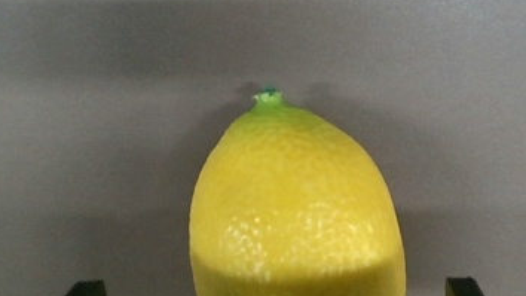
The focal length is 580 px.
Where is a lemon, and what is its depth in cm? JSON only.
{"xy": [297, 253], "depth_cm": 14.0}
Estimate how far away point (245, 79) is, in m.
0.193
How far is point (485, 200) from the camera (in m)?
0.199
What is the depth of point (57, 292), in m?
0.209
